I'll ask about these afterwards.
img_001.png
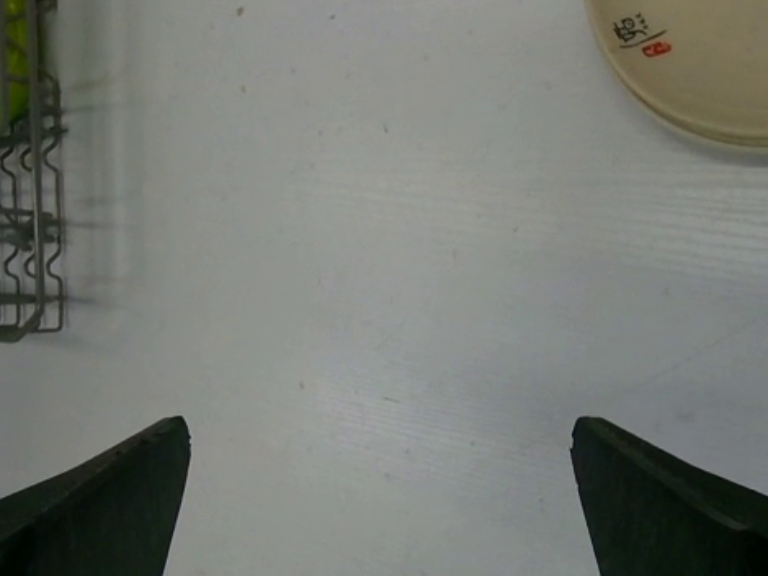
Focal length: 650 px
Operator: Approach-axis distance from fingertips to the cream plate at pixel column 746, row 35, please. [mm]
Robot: 172 mm
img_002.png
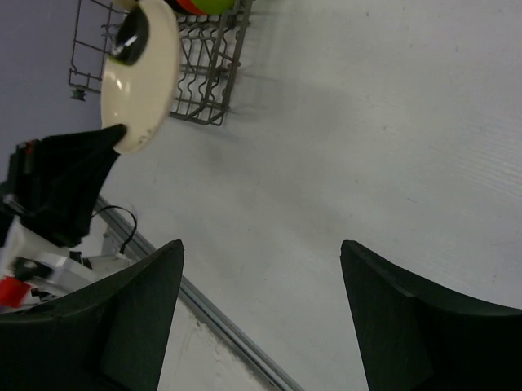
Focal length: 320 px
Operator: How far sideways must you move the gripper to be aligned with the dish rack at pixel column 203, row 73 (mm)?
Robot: 92 mm left
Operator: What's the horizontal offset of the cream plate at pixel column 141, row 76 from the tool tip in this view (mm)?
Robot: 132 mm left
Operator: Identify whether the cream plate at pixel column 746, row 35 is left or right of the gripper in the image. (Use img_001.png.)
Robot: Right
